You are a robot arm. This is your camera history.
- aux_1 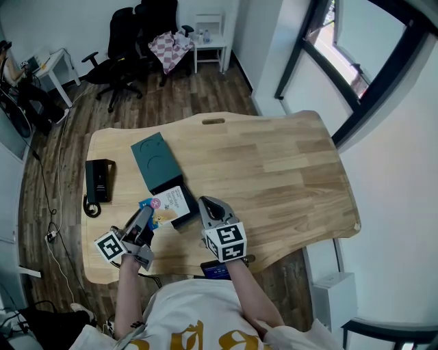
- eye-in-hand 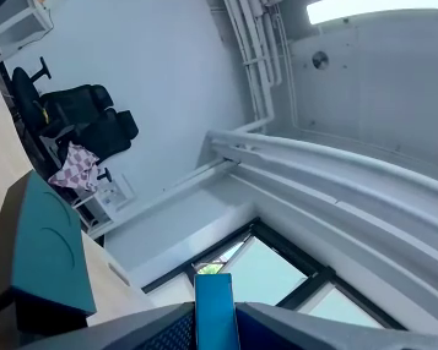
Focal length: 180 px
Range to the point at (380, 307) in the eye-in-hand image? The camera is 0.82 metres from the point at (380, 307) in the eye-in-hand image.
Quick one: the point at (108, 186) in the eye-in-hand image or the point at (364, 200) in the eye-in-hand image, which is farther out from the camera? The point at (108, 186) in the eye-in-hand image, it's more distant.
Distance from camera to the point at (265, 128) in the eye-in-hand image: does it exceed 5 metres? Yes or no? No.
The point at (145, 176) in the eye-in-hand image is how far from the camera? The point at (145, 176) in the eye-in-hand image sits about 2.42 metres away.
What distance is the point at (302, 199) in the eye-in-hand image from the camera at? I'd estimate 1.58 metres.
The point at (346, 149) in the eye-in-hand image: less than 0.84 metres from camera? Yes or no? No.
